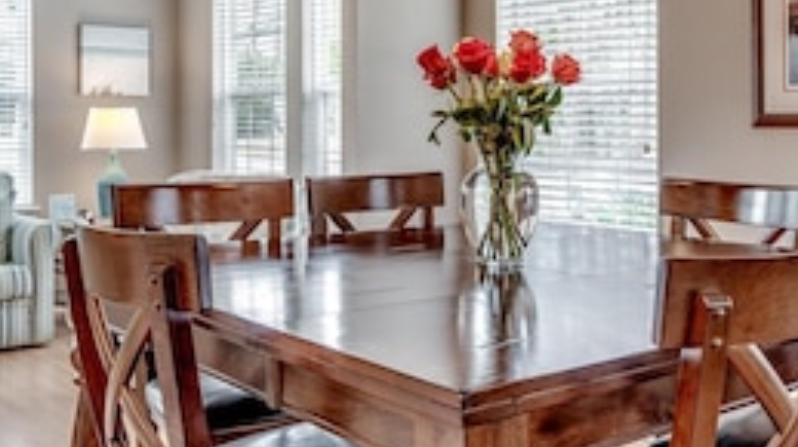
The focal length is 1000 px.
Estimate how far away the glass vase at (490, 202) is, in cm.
215.6
